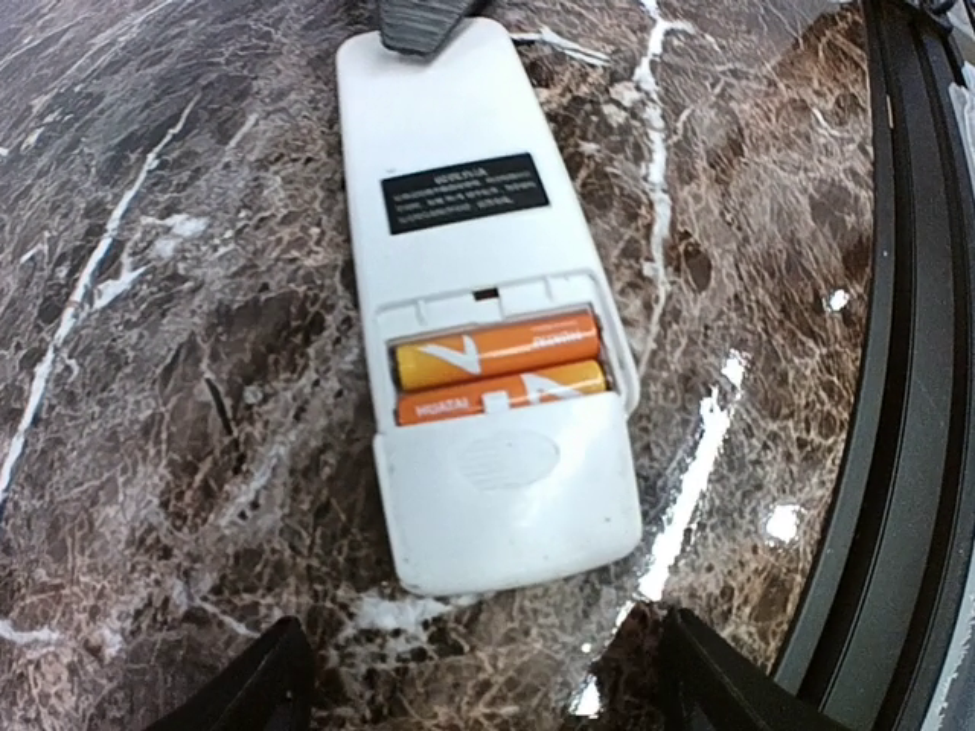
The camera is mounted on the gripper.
Distance from the fingertips to the black printed label: 10 centimeters.
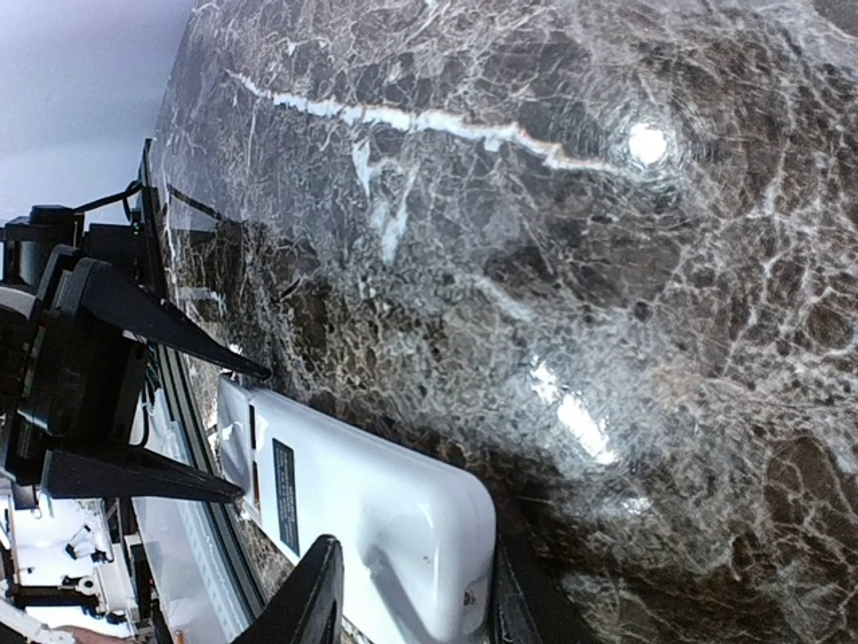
Distance from the fingertips to the black printed label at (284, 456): 6 centimeters.
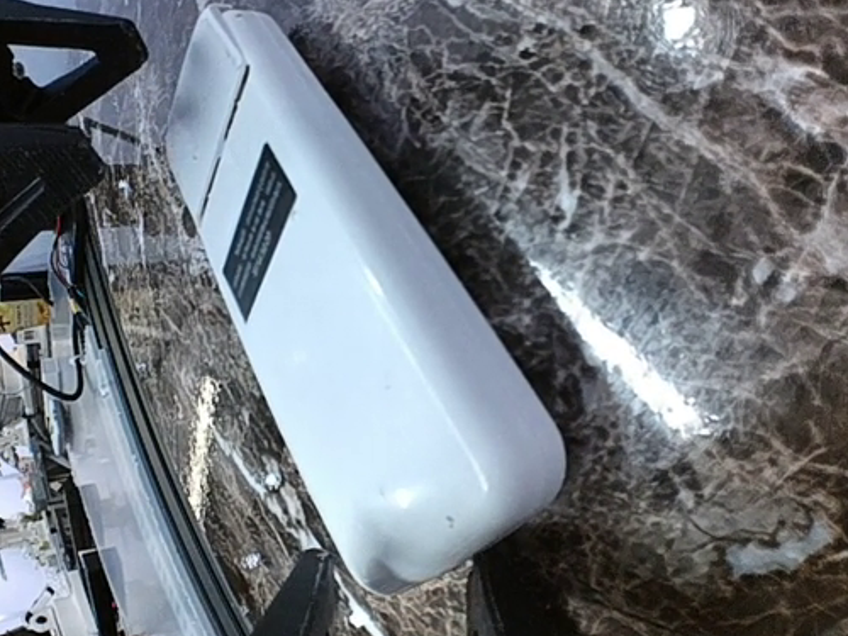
Distance from the fingertips to the black printed label: 7 centimeters.
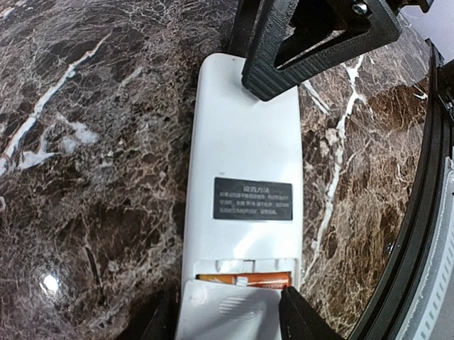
Distance from the fingertips to the black printed label: 4 centimeters.
